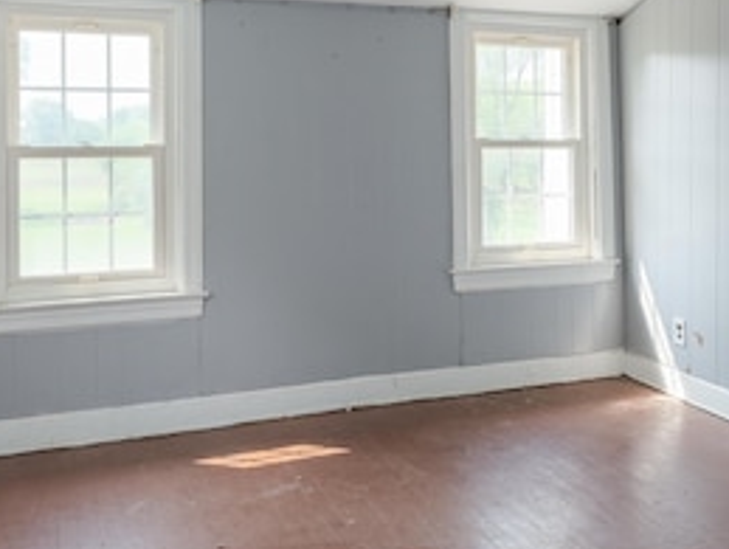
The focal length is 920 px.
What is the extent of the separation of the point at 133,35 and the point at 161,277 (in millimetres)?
1163

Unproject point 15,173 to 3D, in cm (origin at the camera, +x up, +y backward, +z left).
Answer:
(46, -422, 156)

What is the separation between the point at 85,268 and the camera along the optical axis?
4395 mm

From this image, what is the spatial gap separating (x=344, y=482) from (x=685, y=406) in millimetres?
1986

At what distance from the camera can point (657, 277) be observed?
16.4 feet

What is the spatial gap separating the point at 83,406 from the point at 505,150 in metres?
2.57

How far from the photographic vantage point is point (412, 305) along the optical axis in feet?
16.2

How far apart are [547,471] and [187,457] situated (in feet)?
5.15

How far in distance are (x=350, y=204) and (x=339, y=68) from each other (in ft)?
2.28

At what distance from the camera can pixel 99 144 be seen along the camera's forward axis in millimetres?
4339

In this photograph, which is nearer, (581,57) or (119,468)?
(119,468)

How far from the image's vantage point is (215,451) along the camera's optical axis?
4219 millimetres

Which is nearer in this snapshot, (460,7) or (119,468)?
(119,468)

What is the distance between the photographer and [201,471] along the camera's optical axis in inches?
156

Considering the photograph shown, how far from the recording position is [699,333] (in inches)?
184

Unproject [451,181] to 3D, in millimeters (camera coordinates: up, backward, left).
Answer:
(507, -4943, -481)

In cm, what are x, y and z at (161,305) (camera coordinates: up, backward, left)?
(-14, -444, 95)

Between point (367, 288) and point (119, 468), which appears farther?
point (367, 288)

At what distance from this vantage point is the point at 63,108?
4.29m

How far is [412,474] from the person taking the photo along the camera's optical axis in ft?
12.7

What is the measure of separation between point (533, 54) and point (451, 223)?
1112 millimetres
